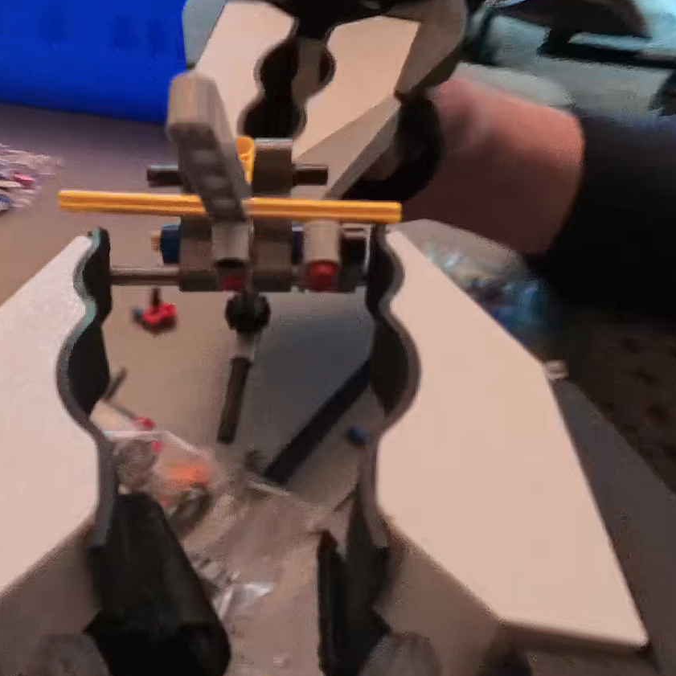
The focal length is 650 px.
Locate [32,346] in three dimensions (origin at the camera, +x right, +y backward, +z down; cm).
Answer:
(-4.6, -9.1, 0.1)

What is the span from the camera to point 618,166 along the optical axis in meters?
0.32

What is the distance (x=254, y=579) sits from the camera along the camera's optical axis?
0.23m

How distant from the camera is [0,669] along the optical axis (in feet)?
0.20

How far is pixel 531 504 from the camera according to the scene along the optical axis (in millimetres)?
79

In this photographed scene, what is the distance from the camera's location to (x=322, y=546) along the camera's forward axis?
242 millimetres

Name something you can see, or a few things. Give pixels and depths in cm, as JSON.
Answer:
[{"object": "blue bin", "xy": [46, 23], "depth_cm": 39.1}, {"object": "assembly", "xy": [246, 248], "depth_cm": 12.3}, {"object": "yellow cross axle", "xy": [138, 200], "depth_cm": 12.9}]

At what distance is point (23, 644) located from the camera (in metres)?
0.06

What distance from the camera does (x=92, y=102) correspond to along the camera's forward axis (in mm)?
436

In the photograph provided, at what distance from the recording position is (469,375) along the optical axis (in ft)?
0.32
